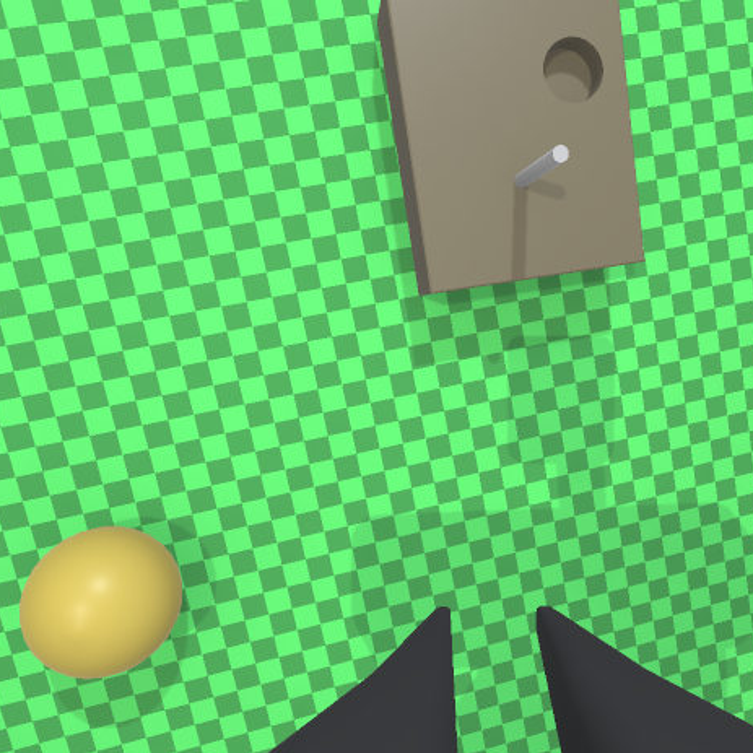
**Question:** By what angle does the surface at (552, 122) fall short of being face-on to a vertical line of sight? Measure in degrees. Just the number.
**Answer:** 0

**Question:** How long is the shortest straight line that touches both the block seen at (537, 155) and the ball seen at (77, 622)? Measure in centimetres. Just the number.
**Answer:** 11

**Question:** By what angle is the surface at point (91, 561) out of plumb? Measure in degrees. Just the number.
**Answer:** 37

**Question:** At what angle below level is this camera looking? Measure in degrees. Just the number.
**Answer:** 83

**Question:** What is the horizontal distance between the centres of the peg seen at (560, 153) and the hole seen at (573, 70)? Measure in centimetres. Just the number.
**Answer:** 4

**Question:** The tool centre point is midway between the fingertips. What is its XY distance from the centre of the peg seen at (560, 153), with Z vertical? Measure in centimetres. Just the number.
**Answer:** 10

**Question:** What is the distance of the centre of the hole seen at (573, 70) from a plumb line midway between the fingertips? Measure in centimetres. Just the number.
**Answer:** 13

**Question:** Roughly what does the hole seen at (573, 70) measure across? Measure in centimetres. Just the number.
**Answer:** 2

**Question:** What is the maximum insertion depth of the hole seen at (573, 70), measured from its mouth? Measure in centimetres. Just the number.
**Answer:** 1

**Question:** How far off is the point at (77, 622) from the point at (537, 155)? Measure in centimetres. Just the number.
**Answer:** 18

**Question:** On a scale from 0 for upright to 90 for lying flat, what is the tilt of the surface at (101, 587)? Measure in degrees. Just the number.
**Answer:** 54

